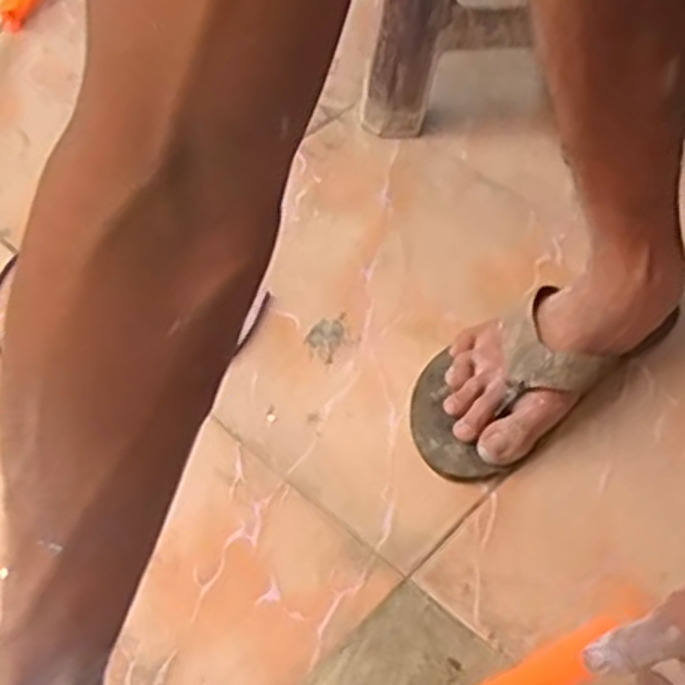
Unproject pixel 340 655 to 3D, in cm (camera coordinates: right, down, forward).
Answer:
(-0.2, 21.8, 57.7)

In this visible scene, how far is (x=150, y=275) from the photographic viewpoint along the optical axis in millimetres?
286

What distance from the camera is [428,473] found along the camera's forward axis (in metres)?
0.679

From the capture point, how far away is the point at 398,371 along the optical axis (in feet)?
2.454

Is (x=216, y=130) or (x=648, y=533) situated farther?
(x=648, y=533)

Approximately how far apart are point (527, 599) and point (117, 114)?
0.486 meters

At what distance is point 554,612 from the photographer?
611 millimetres

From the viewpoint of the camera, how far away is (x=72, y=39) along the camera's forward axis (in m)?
1.025

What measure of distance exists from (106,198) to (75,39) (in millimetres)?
855

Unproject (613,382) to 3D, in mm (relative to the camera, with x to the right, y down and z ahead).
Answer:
(228, 37, 749)

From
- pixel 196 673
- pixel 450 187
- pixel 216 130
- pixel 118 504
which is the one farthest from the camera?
pixel 450 187

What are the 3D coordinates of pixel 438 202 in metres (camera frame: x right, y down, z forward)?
(0.094, -0.137, 0.888)

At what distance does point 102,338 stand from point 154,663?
0.356 m

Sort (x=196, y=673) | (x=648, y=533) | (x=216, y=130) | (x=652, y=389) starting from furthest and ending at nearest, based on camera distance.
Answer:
(x=652, y=389), (x=648, y=533), (x=196, y=673), (x=216, y=130)

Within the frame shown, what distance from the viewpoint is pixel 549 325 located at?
2.288ft

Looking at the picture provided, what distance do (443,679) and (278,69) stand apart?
45.7 cm

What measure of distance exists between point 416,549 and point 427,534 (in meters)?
0.015

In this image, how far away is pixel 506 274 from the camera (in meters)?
0.825

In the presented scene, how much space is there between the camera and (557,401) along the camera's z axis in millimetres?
680

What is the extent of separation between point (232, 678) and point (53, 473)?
309 millimetres

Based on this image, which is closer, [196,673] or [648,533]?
[196,673]

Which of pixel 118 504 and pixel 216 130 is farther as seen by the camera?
pixel 118 504

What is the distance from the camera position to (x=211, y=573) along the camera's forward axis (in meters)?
0.613
